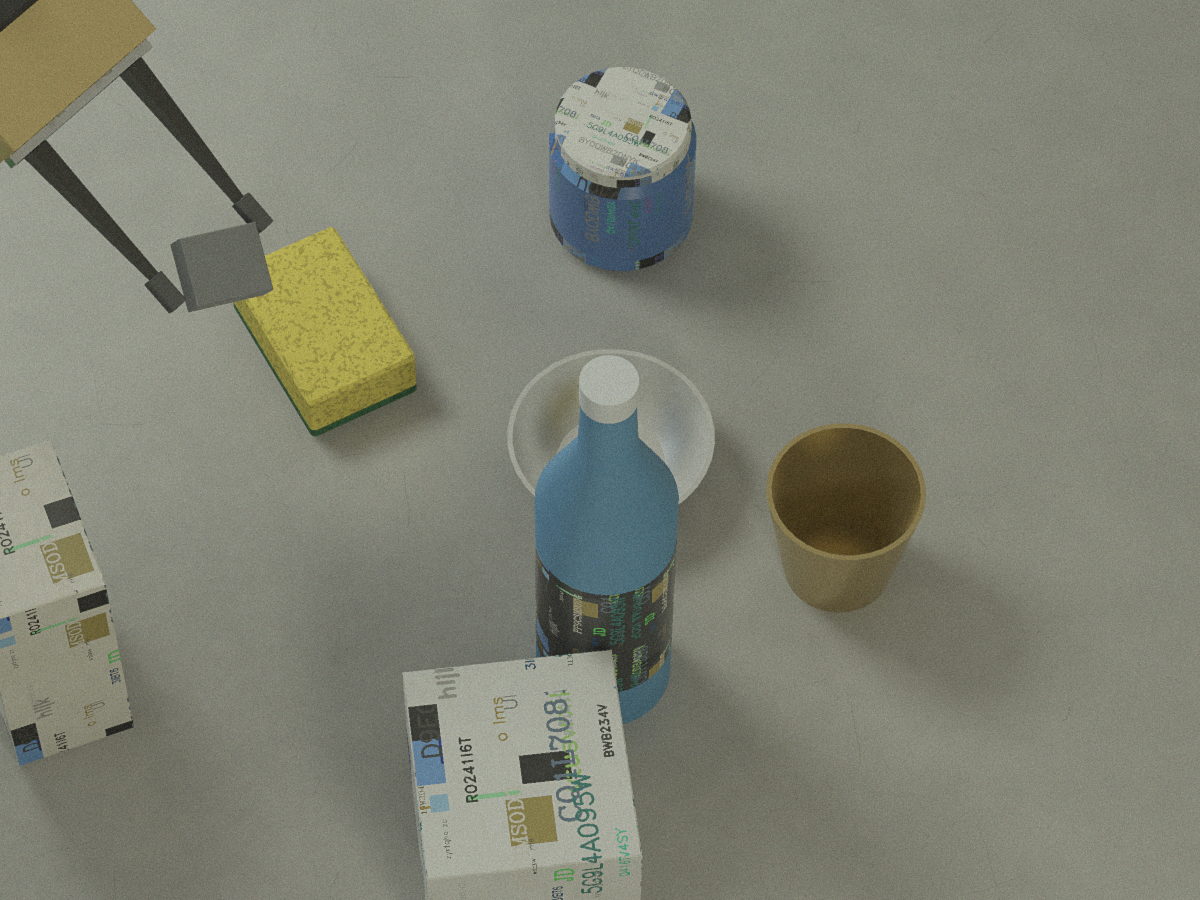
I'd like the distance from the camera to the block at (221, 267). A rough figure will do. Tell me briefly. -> Looks like 203 cm.
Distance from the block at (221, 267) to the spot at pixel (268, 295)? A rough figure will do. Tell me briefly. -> 26 cm
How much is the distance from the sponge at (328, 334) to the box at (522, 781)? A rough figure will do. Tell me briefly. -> Straight line: 35 cm.
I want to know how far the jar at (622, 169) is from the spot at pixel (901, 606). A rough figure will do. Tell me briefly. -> Close to 30 cm.
